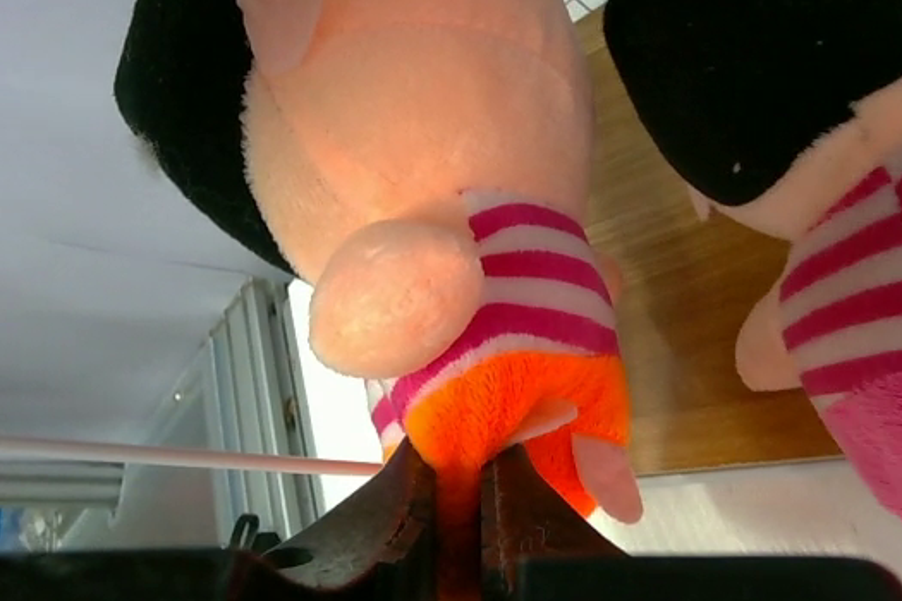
* **required lateral move for the pink striped stuffed toy at pixel column 837, row 86:** right
* **fingertips to the pink striped stuffed toy at pixel column 837, row 86 along approach axis (centimetres):** 2.1
